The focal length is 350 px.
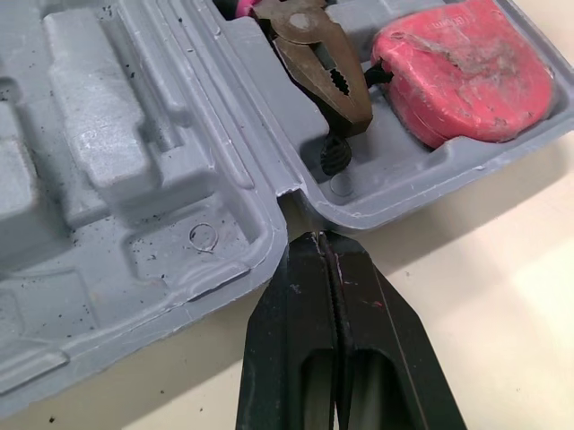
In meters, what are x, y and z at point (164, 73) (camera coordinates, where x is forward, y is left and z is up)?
(0.106, 0.037, 0.043)

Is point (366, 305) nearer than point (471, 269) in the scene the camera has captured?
Yes

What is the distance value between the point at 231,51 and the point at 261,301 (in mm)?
78

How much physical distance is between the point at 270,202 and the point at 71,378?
0.06 m

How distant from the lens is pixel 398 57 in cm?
11.8

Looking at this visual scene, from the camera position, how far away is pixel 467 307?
0.384 feet

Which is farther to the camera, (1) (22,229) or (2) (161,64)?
(2) (161,64)

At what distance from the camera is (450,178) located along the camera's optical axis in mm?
104

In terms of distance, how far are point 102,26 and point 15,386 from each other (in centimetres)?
10.3

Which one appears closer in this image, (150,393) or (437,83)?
(150,393)

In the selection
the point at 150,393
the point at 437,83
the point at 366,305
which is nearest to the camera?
the point at 366,305

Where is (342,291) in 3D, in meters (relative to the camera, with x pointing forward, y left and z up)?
(0.070, -0.011, -0.015)

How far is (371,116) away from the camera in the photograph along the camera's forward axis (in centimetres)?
11.2

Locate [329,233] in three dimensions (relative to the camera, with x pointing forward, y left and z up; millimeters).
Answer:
(97, -11, -5)

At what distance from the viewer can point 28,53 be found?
11.3 centimetres

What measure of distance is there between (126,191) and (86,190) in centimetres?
1.2

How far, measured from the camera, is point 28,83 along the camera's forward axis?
0.11 m

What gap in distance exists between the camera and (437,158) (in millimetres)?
115

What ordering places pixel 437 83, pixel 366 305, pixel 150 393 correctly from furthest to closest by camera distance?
pixel 437 83 → pixel 150 393 → pixel 366 305

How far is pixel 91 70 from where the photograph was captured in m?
0.10

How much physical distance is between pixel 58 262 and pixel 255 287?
5.2 centimetres

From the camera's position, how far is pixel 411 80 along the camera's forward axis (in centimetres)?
11.5

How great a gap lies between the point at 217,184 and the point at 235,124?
1.8 cm
